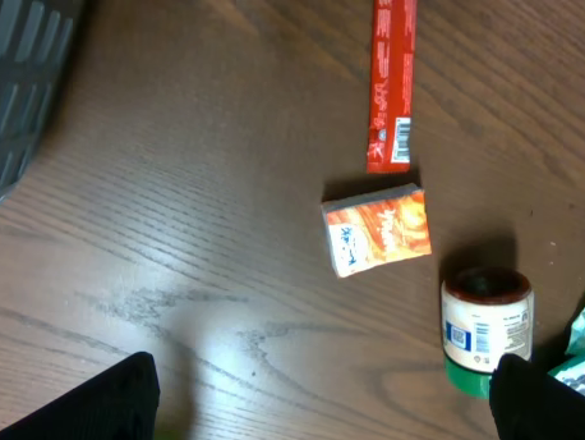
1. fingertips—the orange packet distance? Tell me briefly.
Distance from the fingertips to the orange packet: 8.1 inches.
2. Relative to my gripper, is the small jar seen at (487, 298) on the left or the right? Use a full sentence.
Compared with the jaws, the small jar seen at (487, 298) is off to the right.
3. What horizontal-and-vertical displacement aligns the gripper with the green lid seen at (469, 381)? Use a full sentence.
The sideways and vertical offset from the gripper's axis to the green lid seen at (469, 381) is 4.5 inches right and 6.9 inches down.
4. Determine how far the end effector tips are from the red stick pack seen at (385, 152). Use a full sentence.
The distance from the fingertips to the red stick pack is 9.1 inches.
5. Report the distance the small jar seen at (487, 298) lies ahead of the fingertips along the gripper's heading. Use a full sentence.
Depth-wise, along the approach, the small jar seen at (487, 298) lies in front of the fingers by 6.9 inches.
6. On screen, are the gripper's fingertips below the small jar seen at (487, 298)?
Yes.
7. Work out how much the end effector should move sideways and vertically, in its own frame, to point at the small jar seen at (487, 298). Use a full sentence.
The in-plane displacement from the gripper axis to the small jar seen at (487, 298) amounts to 4.7 inches right and 4.0 inches down.
